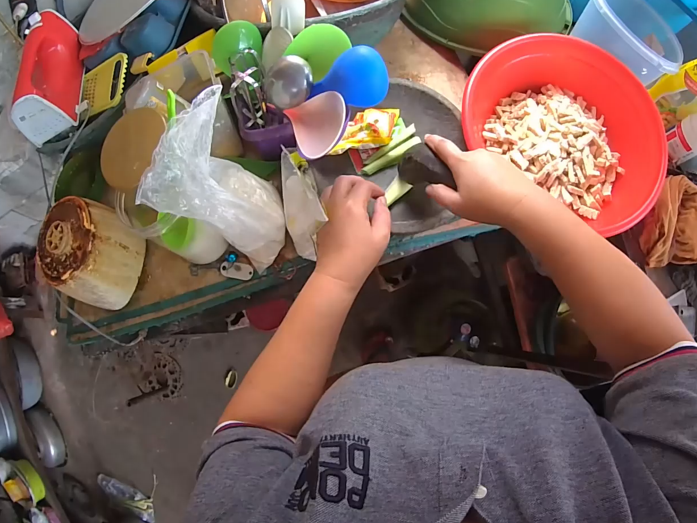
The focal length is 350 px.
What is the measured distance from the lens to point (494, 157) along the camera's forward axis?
12.36 inches

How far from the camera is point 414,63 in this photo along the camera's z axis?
0.545m

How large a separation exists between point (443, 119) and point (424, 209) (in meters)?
0.149

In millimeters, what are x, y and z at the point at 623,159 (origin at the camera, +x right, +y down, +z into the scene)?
(456, -170, 433)

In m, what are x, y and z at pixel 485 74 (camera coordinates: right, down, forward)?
(0.198, -0.279, 0.438)

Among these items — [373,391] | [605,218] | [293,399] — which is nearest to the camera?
[373,391]

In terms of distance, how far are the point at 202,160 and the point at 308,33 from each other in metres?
0.177

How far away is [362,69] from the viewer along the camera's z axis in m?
0.309

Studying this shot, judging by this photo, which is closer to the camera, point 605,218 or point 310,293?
point 310,293

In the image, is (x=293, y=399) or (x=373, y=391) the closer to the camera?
(x=373, y=391)

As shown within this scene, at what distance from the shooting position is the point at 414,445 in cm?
21.8

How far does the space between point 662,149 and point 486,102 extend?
299 mm

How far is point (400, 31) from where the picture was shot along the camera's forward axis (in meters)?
0.552

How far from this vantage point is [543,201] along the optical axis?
275mm

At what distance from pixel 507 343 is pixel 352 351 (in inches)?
23.10

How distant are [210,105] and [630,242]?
25.64 inches

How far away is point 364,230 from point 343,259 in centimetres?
3.6

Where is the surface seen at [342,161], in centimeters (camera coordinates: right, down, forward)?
(-1.0, -13.7, 47.1)

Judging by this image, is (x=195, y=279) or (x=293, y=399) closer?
(x=293, y=399)

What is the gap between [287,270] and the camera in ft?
1.568

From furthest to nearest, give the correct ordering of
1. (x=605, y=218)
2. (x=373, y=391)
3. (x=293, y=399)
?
(x=605, y=218) → (x=293, y=399) → (x=373, y=391)

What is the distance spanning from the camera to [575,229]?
255 mm

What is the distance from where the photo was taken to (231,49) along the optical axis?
14.98 inches
